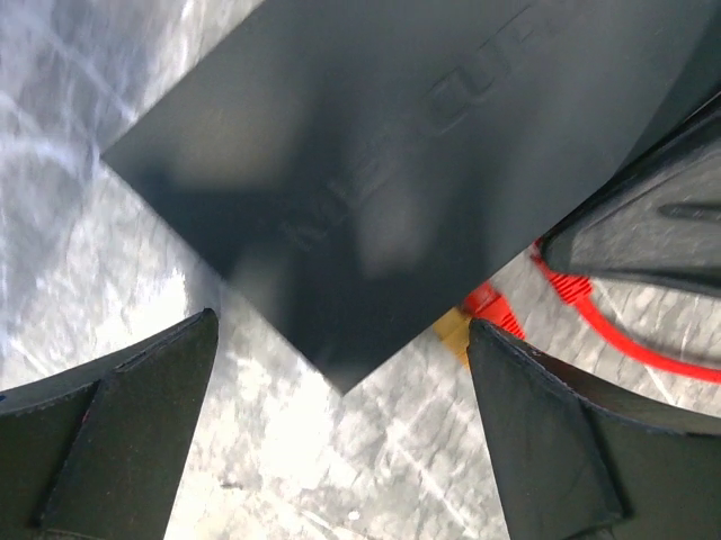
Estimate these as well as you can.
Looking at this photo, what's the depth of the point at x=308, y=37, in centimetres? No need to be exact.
It's roughly 11 cm from the lens.
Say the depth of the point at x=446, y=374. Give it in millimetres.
I'd say 175 mm.
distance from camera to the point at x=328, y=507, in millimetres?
About 188 mm.
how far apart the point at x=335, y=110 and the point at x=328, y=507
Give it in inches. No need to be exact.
I get 6 in.
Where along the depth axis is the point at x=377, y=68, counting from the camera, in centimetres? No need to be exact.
About 12 cm from the camera.
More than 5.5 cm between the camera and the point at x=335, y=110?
yes
